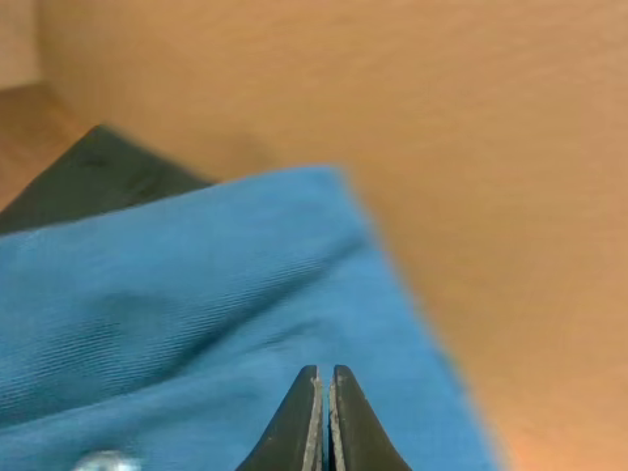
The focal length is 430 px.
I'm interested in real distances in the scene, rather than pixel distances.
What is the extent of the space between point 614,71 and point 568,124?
22 millimetres

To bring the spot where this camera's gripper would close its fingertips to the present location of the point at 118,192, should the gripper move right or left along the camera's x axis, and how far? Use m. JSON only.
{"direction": "left", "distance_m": 0.103}

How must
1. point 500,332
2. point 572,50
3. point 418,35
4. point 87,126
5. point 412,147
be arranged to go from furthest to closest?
point 87,126 > point 500,332 > point 412,147 > point 418,35 > point 572,50

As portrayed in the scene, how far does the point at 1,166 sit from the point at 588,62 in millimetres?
353

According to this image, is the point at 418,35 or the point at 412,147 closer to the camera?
the point at 418,35

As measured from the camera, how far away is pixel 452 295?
0.719 feet

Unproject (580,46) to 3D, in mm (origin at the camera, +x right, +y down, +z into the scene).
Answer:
(91, -65, 141)

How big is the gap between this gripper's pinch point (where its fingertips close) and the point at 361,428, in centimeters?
3.0

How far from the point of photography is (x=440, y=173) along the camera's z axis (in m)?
0.191

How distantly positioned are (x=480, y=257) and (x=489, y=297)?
0.023 meters

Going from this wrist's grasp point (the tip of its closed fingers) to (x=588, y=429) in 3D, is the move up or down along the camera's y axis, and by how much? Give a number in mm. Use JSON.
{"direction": "down", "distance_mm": 67}

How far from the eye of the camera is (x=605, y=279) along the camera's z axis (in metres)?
0.172

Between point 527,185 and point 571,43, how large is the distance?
5.4 centimetres

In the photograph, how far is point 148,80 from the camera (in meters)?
0.273

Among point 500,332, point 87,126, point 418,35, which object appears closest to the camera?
point 418,35

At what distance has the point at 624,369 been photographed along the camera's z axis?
7.30 inches

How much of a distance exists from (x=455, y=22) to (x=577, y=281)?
0.393 feet

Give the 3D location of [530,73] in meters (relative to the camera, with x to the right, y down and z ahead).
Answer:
(0.080, -0.060, 0.153)

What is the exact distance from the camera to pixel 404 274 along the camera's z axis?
230 mm

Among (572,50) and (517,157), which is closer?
(572,50)

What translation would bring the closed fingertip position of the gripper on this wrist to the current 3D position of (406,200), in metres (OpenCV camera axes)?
(0.043, -0.051, 0.113)

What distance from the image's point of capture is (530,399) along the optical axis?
223 mm

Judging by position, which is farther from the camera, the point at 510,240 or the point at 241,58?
the point at 241,58

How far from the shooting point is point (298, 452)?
2.34 inches

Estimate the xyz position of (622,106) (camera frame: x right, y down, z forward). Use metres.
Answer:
(0.107, -0.045, 0.142)

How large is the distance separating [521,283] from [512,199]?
0.043 metres

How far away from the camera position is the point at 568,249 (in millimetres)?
175
